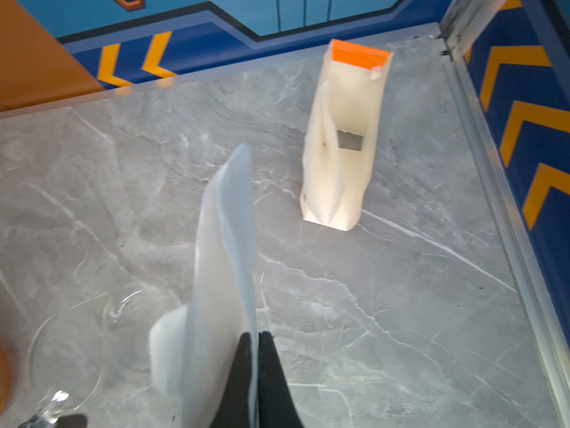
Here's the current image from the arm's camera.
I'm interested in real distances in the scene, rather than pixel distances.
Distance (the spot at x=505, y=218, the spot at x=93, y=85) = 25.5 inches
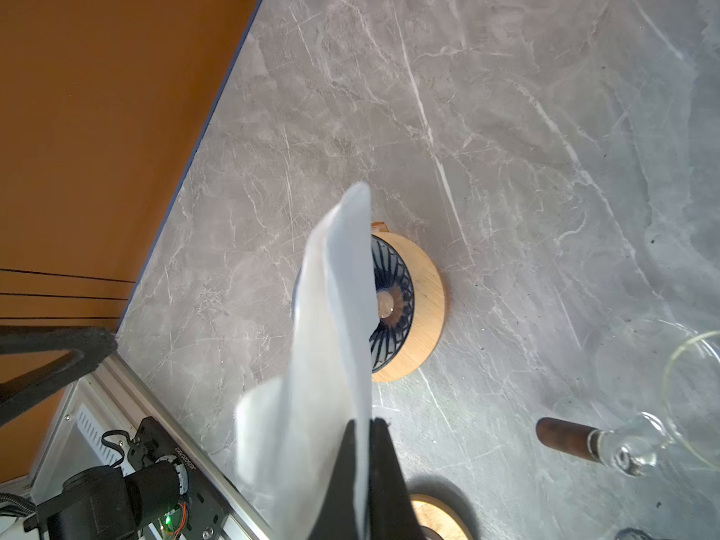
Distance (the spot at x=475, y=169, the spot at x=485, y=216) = 2.1 inches
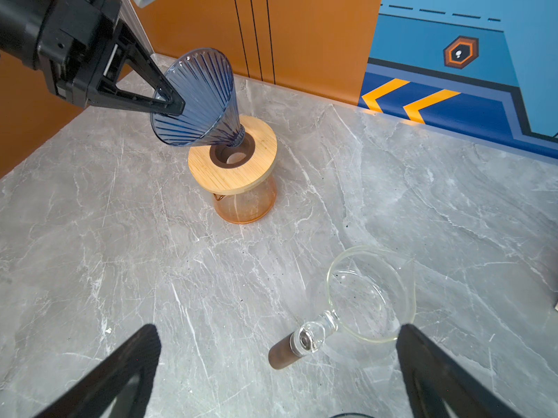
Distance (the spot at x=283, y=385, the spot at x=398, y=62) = 19.4 inches
